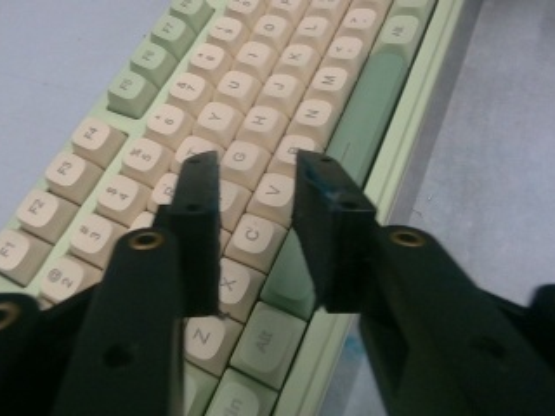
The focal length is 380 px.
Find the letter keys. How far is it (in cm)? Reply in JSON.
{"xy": [252, 156], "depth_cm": 14.7}
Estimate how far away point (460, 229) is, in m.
0.147
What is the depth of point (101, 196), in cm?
14.7
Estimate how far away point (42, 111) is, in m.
0.234
